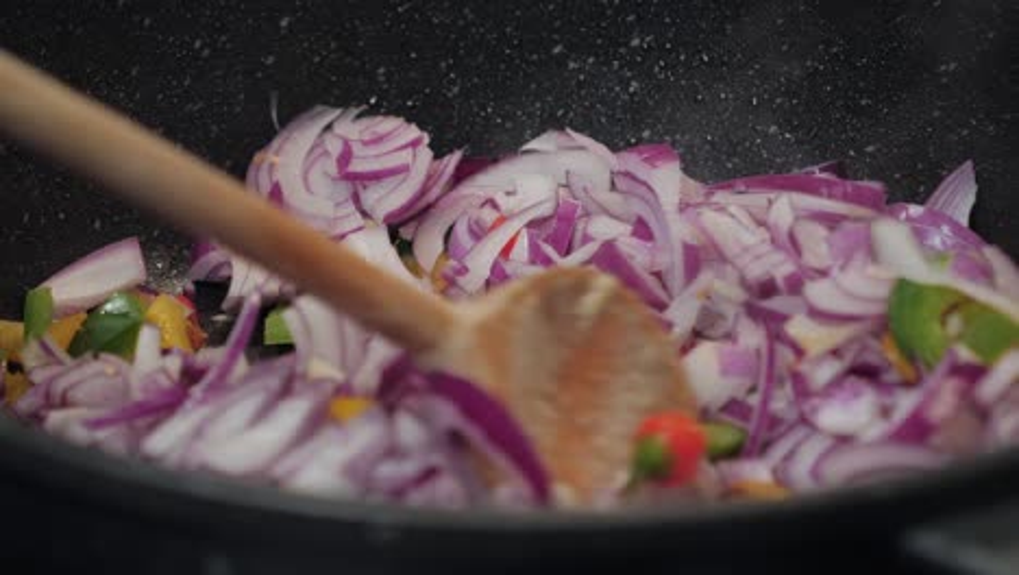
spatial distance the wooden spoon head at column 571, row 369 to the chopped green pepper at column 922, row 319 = 10.1 centimeters
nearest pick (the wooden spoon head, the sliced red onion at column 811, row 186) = the wooden spoon head
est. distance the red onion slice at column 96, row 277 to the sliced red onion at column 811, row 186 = 21.8 centimeters
